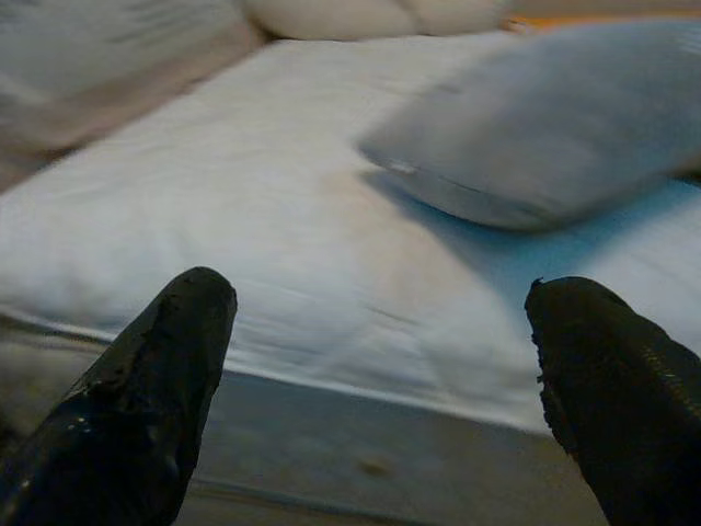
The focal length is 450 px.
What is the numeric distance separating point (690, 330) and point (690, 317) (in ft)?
0.04

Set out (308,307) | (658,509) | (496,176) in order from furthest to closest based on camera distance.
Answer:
(308,307)
(496,176)
(658,509)

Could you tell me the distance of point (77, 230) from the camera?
0.49m

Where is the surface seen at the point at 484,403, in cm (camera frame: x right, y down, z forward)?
(10.6, 11.5, 34.9)

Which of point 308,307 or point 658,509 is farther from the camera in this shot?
point 308,307

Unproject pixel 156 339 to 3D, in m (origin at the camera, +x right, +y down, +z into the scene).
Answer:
(-0.031, 0.013, 0.071)

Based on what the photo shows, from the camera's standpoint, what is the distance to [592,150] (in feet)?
1.00

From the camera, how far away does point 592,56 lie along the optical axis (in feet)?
1.13

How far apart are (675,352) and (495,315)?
0.30 m

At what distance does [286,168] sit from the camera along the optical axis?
0.58 m

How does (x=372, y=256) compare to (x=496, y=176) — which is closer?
(x=496, y=176)

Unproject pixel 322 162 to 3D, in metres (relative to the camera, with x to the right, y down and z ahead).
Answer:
(-0.036, -0.125, 0.582)

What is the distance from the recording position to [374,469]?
451 mm

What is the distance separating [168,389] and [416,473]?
42.9 cm

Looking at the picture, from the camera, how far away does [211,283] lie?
3.74 inches

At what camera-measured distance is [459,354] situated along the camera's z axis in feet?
1.17

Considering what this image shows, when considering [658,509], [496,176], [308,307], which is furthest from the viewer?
[308,307]

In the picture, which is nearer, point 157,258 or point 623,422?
point 623,422

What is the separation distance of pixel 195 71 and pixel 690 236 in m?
0.95

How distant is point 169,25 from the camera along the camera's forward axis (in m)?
0.91

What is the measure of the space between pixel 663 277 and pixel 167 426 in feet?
1.38

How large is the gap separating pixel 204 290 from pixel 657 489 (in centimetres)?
8.3

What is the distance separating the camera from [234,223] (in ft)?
1.57
